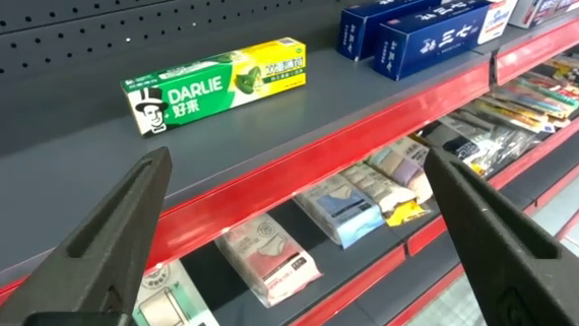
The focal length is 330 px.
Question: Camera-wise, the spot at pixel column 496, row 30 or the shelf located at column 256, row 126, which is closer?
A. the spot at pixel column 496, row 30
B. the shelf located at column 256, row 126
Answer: B

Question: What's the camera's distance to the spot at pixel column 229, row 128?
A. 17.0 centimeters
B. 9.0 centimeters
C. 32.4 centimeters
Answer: C

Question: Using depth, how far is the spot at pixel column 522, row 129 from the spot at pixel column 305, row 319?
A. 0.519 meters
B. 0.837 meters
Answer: B

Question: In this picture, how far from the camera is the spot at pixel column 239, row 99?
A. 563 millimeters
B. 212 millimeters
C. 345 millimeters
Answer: C

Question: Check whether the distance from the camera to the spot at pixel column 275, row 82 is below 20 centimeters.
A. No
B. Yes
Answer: A

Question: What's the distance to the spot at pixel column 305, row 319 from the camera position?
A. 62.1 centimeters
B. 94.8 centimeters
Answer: A

